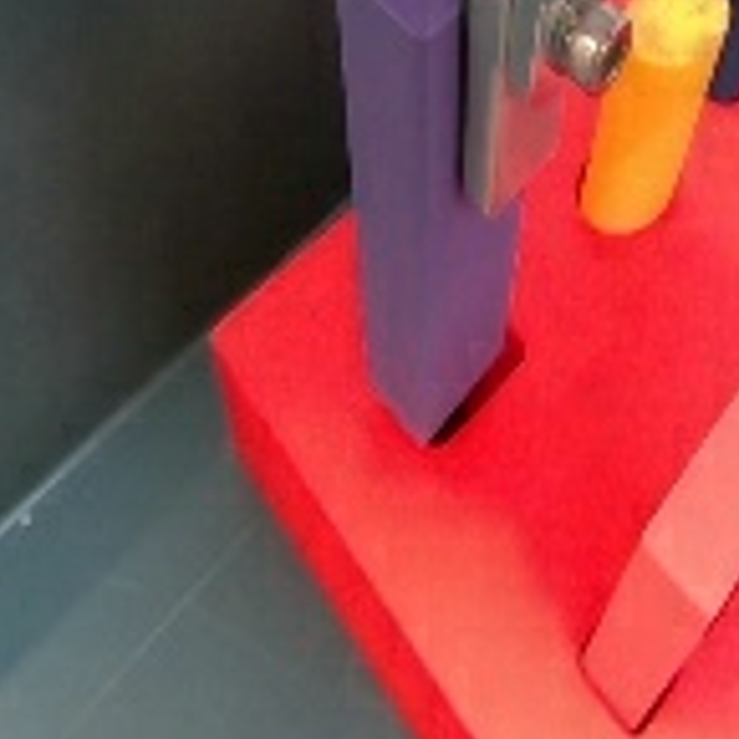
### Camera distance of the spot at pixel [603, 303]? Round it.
9 in

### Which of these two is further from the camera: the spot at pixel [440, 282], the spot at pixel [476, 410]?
the spot at pixel [476, 410]

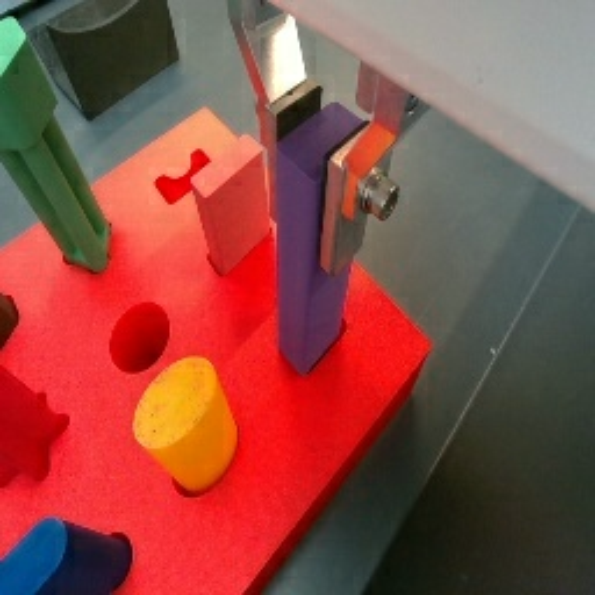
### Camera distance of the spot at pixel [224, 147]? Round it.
11 in

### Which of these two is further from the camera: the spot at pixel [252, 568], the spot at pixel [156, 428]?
the spot at pixel [252, 568]

